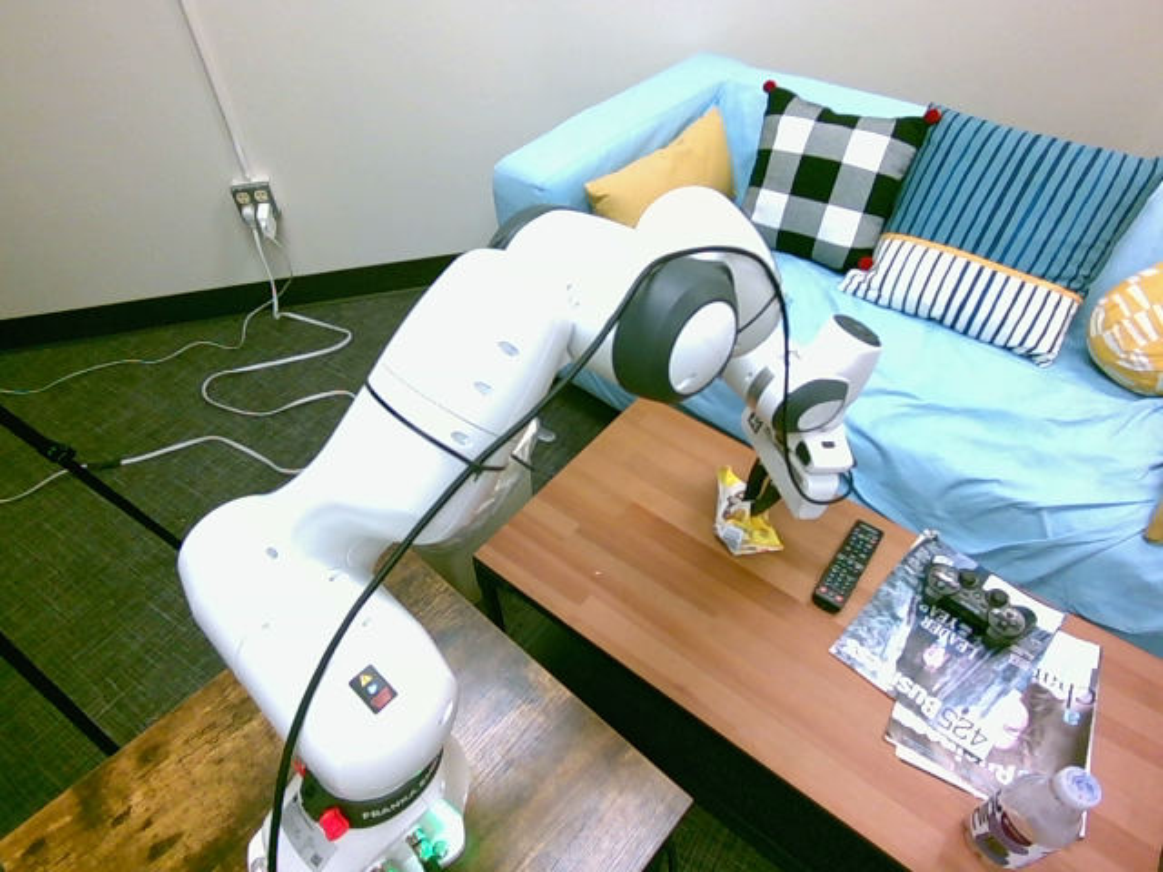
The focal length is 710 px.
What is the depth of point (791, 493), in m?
0.963
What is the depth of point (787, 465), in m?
0.971
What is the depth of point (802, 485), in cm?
94.0
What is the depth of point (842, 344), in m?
0.835
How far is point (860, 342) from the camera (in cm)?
83.4
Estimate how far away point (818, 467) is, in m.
0.901
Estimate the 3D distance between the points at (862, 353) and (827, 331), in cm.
4.7
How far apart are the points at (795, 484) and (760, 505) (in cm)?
10.2
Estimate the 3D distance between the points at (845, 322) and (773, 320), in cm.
27.1
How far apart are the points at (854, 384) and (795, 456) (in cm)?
12.6
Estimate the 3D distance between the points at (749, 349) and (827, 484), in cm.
35.5
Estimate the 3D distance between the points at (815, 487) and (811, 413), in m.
0.137
